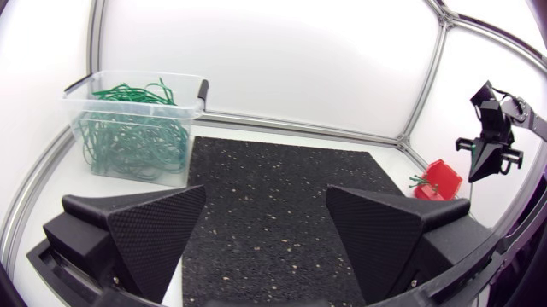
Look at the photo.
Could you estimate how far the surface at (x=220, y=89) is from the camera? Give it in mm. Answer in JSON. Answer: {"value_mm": 564}
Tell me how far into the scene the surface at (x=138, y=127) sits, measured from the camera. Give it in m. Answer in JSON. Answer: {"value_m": 0.248}
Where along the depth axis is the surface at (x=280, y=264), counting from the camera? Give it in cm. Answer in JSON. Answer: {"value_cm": 24.6}
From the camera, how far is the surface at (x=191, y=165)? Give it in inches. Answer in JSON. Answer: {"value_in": 15.3}
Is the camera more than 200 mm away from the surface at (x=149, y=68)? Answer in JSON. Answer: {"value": true}
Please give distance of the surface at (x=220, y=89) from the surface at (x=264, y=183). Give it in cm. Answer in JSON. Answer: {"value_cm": 32.2}
